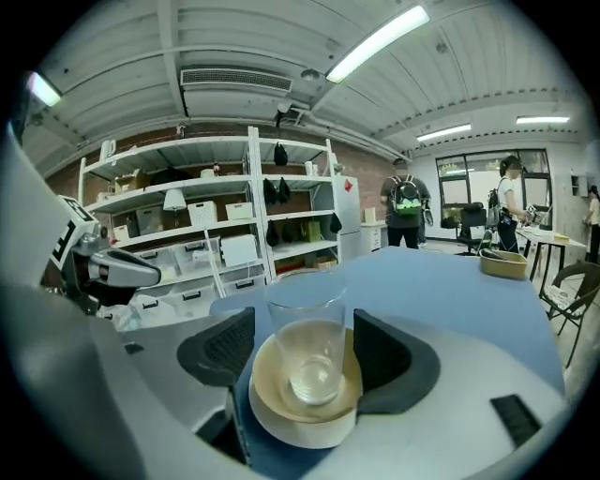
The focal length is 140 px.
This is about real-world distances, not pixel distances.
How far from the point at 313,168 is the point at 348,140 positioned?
1.598 m

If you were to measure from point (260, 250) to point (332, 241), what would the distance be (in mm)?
1005

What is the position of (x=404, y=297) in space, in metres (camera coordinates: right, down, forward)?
(0.234, 0.131, 0.275)

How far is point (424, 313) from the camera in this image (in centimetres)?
20.9

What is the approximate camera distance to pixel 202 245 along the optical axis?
3.460 ft

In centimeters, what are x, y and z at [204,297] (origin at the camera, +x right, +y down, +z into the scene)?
(-92.8, 53.5, 113.3)

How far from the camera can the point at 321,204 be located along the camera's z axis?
2.096 meters

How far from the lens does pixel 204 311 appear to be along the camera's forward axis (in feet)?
3.800

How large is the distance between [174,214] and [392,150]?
171.67 inches

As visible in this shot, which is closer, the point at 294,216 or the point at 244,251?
the point at 244,251

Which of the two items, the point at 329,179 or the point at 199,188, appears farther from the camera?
the point at 329,179

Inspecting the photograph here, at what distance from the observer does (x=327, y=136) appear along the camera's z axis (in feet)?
7.533

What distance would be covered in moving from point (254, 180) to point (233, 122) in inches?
48.82

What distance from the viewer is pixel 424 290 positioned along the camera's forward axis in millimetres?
281

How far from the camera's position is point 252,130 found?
3.935ft

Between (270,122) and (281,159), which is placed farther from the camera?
(270,122)

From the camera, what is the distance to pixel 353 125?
2463 mm
